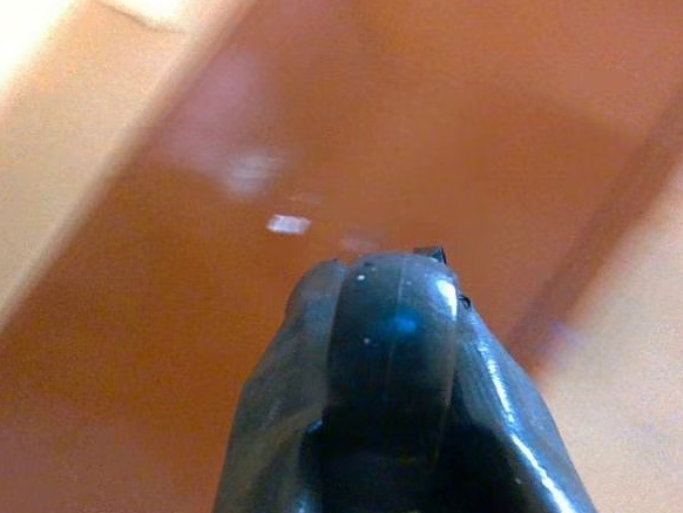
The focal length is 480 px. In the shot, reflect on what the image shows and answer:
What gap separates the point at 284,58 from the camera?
848 mm

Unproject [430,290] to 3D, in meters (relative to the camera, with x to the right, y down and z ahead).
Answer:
(0.012, 0.005, 0.064)

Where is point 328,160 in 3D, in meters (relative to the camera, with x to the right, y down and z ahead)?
(-0.022, -0.163, 0.803)

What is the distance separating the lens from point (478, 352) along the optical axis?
68mm

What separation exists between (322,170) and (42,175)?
568 mm

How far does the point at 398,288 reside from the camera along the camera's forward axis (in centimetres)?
6.3

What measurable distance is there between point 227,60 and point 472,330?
91.6 cm

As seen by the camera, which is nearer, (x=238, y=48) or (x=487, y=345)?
(x=487, y=345)

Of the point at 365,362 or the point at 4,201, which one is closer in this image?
the point at 365,362

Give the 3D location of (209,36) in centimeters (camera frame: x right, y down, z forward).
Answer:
(-25.0, -41.7, 89.4)

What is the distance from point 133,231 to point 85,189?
145 mm

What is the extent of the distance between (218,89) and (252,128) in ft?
0.355

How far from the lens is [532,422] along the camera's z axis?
61 mm

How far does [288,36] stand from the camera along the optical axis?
2.804ft

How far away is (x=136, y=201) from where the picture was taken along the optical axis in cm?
85.8

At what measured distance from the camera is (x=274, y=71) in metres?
0.848

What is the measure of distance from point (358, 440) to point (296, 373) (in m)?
0.013

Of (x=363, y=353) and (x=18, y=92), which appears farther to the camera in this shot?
(x=18, y=92)

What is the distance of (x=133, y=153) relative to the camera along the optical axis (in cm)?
88.0

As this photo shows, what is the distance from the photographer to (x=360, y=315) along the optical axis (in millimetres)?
62

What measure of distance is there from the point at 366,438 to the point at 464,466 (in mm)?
13
